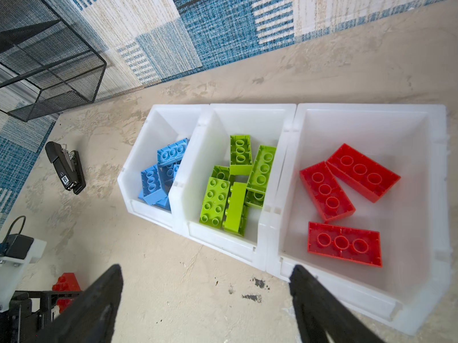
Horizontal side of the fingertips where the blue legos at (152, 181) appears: left
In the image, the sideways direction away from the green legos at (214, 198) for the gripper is left.
